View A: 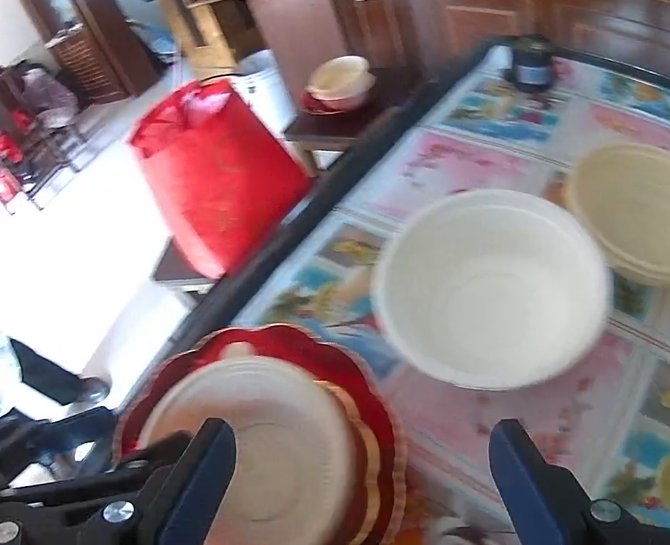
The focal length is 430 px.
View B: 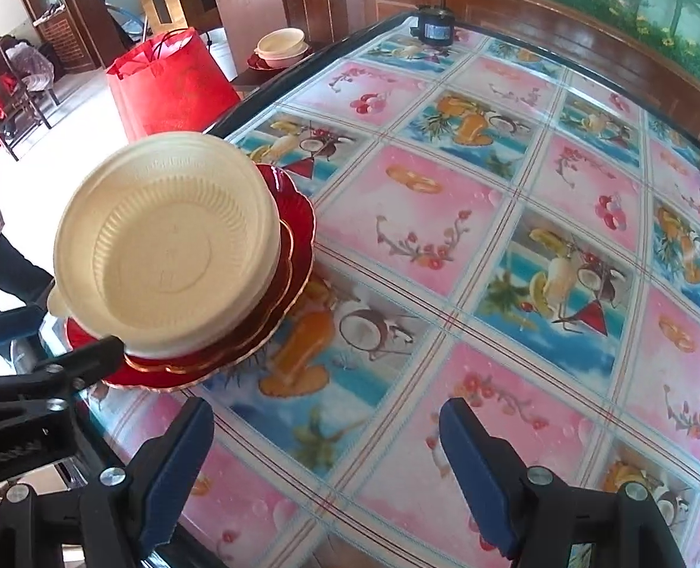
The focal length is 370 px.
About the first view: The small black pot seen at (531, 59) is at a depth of 423 mm.
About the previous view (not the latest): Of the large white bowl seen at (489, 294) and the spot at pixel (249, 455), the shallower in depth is the spot at pixel (249, 455).
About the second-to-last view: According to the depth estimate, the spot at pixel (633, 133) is 371 mm from the camera.
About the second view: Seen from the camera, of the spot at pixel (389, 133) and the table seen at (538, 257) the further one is the spot at pixel (389, 133).
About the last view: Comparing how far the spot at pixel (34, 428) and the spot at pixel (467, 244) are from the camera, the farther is the spot at pixel (467, 244).
